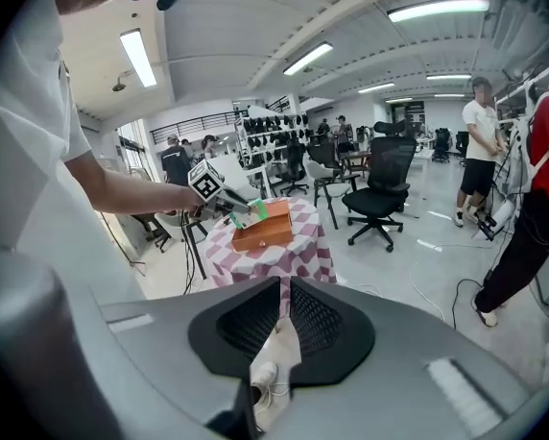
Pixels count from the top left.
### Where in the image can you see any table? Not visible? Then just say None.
281,255

